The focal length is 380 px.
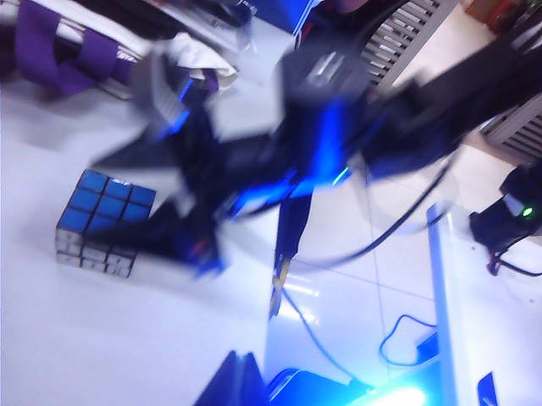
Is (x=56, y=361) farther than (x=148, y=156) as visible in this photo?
No

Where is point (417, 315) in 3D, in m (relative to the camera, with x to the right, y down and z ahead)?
(0.526, 0.422, 1.455)

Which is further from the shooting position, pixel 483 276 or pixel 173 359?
pixel 483 276

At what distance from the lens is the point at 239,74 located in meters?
0.572

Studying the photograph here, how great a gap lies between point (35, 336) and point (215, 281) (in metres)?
0.147

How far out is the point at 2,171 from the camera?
341 mm

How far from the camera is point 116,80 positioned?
1.382 feet

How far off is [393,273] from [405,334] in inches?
9.57

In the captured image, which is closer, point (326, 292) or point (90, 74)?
point (90, 74)

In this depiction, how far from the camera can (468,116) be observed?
0.955ft

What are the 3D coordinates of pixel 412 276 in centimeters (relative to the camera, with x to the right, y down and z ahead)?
(54.7, 29.4, 156.7)

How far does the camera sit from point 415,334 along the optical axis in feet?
4.584

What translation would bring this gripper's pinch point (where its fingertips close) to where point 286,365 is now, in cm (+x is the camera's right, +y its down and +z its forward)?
(3.4, 44.1, 104.5)

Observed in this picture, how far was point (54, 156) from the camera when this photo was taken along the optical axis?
0.371 m

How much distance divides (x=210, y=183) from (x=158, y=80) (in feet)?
0.275

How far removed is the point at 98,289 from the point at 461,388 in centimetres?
38.2

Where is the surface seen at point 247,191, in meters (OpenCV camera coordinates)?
(-0.023, -0.010, 0.294)

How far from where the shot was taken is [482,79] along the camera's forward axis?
0.934 feet

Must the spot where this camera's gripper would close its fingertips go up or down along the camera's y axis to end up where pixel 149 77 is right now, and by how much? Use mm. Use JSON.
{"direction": "up", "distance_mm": 113}

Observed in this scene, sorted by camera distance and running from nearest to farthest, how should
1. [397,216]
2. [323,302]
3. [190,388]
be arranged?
1. [190,388]
2. [323,302]
3. [397,216]

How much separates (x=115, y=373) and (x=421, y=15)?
2202mm

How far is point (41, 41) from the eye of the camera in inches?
14.20

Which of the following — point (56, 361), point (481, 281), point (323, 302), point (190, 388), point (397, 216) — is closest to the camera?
point (56, 361)

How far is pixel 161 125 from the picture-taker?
0.799 feet

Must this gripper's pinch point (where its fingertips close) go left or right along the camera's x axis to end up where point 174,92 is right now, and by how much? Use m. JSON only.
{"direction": "left", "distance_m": 0.055}

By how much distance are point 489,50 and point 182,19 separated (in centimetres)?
38.3

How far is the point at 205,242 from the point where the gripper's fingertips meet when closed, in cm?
16.5
